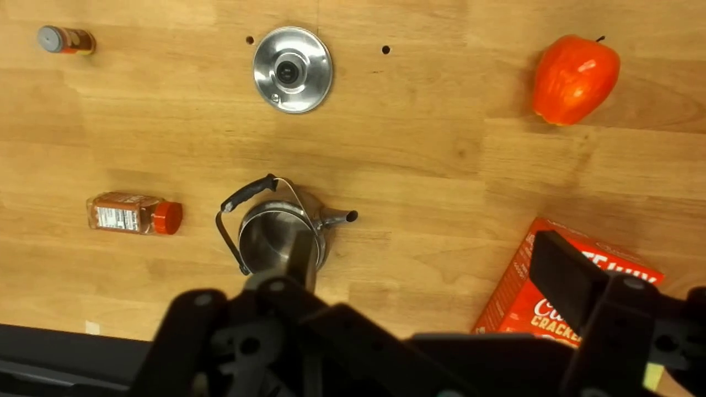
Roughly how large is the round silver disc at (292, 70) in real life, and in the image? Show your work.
True size ≈ 9.5 cm
Endpoints: (292, 26), (292, 112)
Size in pixels = 112 − 26 = 86 px
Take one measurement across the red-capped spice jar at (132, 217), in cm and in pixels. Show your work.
True size ≈ 5.0 cm
Endpoints: (131, 232), (136, 194)
Size in pixels = √((136 − 131)² + (232 − 194)²) = 38 px
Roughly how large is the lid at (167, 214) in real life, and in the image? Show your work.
True size ≈ 4.2 cm
Endpoints: (167, 202), (167, 234)
Size in pixels = 234 − 202 = 32 px
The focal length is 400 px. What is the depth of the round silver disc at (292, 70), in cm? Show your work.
Depth = focal length × true size ÷ size in pixels = 400 × 9.5 ÷ 86 = 44.2 cm
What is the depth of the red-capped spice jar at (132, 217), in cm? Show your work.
Depth = focal length × true size ÷ size in pixels = 400 × 5.0 ÷ 38 = 52.6 cm
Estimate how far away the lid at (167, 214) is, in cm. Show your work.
Depth = focal length × true size ÷ size in pixels = 400 × 4.2 ÷ 32 = 52.5 cm
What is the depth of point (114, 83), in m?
0.51
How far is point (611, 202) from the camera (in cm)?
49.3
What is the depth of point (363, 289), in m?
0.57
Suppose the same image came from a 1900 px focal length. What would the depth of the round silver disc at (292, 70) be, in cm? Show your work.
Depth = focal length × true size ÷ size in pixels = 1900 × 9.5 ÷ 86 = 209.9 cm
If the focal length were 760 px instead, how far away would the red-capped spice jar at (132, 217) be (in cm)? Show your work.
Depth = focal length × true size ÷ size in pixels = 760 × 5.0 ÷ 38 = 100.0 cm
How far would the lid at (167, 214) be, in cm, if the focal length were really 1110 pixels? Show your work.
Depth = focal length × true size ÷ size in pixels = 1110 × 4.2 ÷ 32 = 145.7 cm
